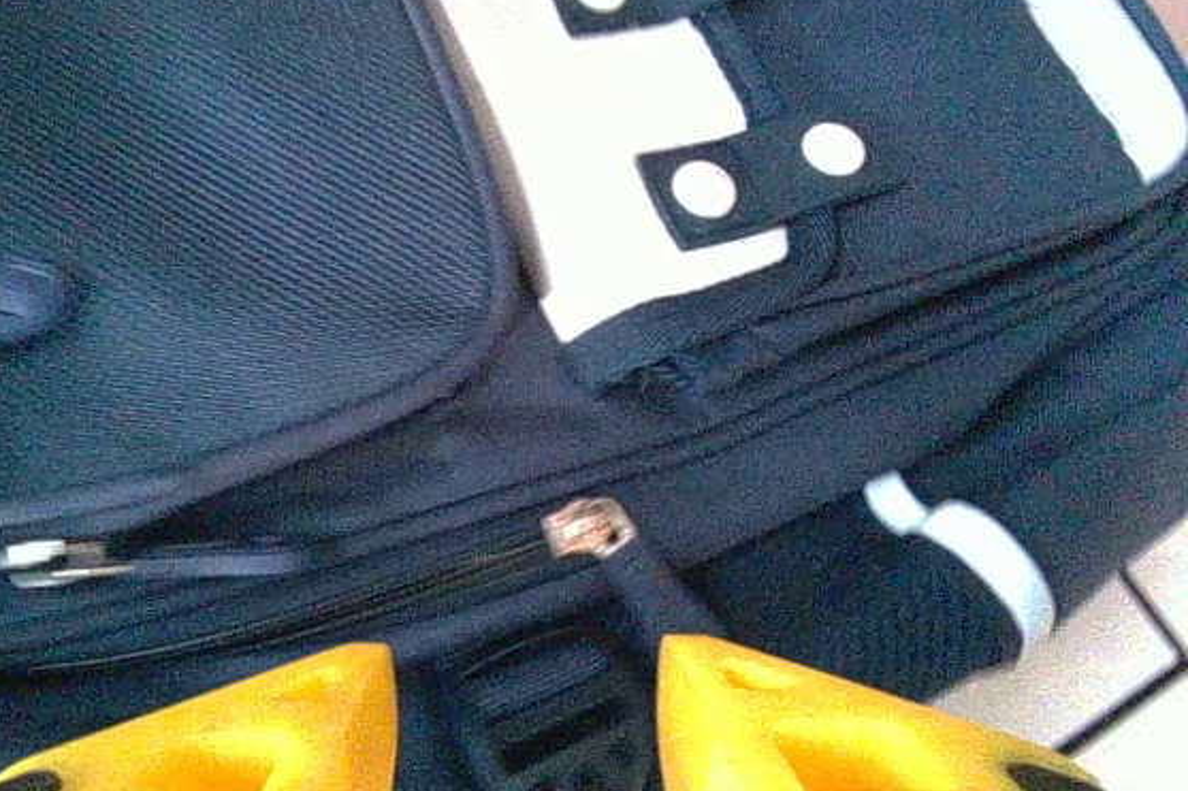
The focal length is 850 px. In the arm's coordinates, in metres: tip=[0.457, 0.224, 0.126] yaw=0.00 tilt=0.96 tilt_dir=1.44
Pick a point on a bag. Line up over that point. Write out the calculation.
Bag: at (815, 131)
Spot straight below the gripper: (455, 735)
Error right in the picture ≈ 0.077 m
Error up in the picture ≈ 0.127 m
Picture right, in the arm's axes = (cos(yaw), sin(yaw)) = (cos(0.00), sin(0.00)) = (1.000, 0.000)
Picture up, in the arm's axes = (-sin(yaw), cos(yaw)) = (0.000, 1.000)
Move = error right * picture right + error up * picture up = 0.077 * (1.000, 0.000) + 0.127 * (0.000, 1.000) = (0.077, 0.127) m
New position = tip + move = (0.457, 0.224) + (0.077, 0.127) = (0.534, 0.351) m
Length of the move = sqrt(0.077^2 + 0.127^2) = 0.149 m
Lined up before the move (within 0.02 m)? 0.149 >= 0.02, so no
